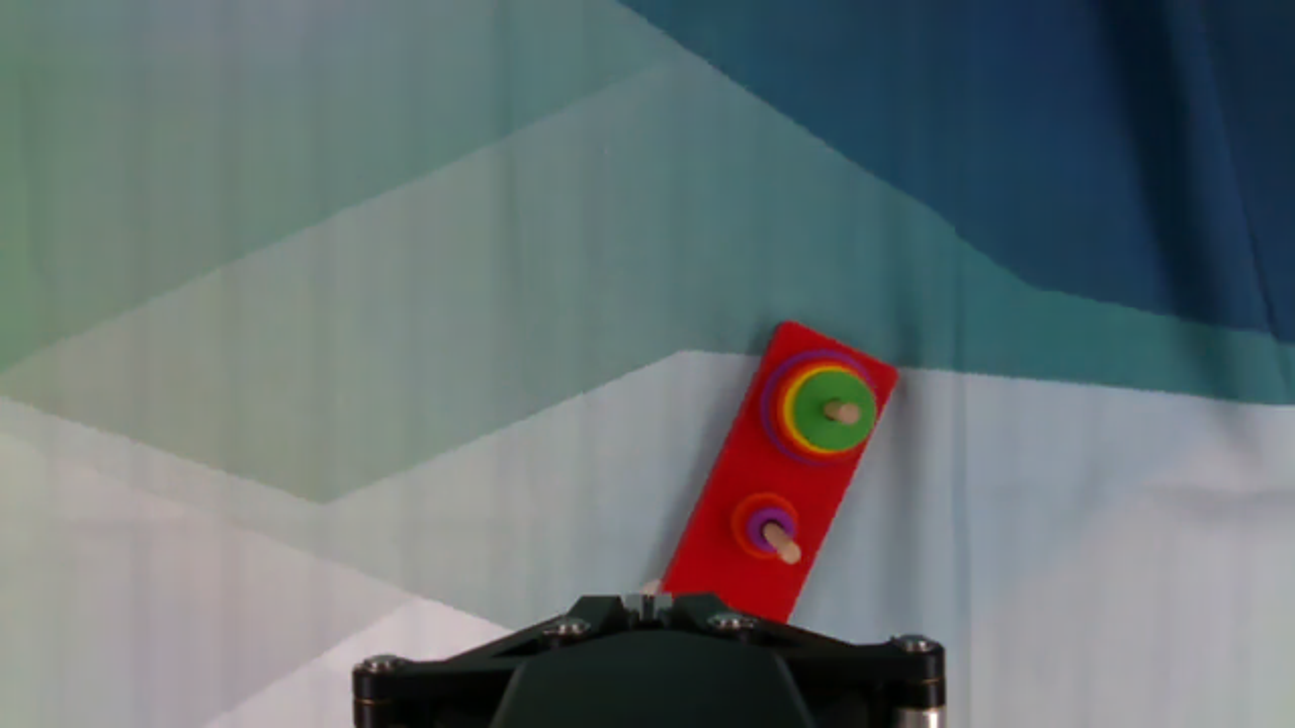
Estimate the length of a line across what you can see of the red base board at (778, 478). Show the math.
Physical span: about 5.8 cm
Edges: (721, 452), (837, 506)
Span in the image = sqrt((837 - 721)^2 + (506 - 452)^2) = 128 px
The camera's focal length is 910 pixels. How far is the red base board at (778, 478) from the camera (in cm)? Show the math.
Distance from the camera = focal length * physical span / span in the image = 910 * 5.8 / 128 = 41.2 cm
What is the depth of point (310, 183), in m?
0.41
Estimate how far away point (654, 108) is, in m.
0.42
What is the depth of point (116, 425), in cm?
41.0
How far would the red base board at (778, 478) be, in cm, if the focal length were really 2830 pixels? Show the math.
Distance from the camera = focal length * physical span / span in the image = 2830 * 5.8 / 128 = 128.2 cm
